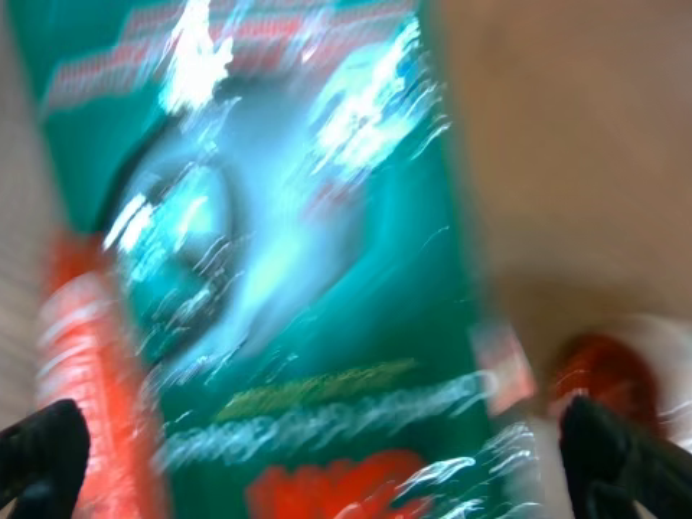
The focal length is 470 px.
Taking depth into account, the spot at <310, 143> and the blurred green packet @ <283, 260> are 1.6 in apart.
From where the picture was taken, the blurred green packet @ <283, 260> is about 6.2 in away.
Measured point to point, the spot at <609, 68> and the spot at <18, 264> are 10.8 in apart.
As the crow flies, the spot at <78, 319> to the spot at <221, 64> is 3.8 in.
